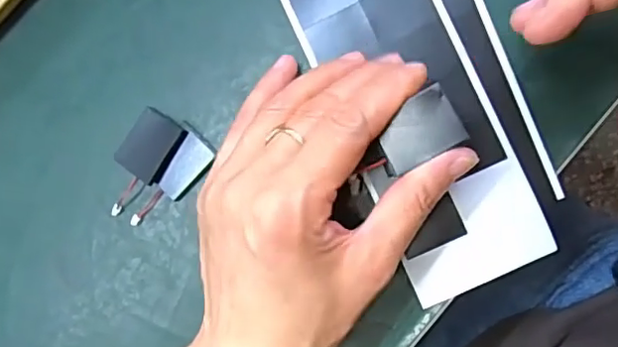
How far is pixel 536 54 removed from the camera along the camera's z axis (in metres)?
0.267

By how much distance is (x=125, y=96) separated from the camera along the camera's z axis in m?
0.297

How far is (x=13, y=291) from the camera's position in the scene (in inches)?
11.73

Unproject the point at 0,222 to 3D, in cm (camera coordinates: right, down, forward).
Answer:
(-15.5, 2.5, 30.0)

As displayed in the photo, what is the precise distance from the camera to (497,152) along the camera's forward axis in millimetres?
271

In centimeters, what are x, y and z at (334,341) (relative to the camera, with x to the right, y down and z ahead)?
(1.0, 6.7, 23.5)

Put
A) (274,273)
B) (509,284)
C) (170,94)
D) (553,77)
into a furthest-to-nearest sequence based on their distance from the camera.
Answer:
(509,284), (170,94), (553,77), (274,273)

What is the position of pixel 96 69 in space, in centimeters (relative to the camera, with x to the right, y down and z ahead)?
(-10.5, -5.1, 30.0)

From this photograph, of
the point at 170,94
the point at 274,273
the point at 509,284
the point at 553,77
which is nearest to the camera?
the point at 274,273

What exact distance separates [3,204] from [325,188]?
0.181m

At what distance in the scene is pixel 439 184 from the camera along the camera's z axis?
9.09 inches

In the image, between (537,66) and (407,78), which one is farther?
(537,66)

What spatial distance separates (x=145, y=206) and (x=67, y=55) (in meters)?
0.086

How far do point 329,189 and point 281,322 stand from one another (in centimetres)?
5.3

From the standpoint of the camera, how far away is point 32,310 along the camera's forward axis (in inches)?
11.74

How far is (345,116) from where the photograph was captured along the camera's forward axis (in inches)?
8.83

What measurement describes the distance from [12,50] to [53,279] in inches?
4.59

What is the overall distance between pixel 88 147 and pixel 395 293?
0.166m

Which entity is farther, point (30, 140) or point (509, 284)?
point (509, 284)

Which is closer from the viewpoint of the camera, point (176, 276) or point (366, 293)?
point (366, 293)

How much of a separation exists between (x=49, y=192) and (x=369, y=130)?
0.565ft

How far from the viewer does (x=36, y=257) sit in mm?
299

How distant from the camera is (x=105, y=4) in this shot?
300 mm
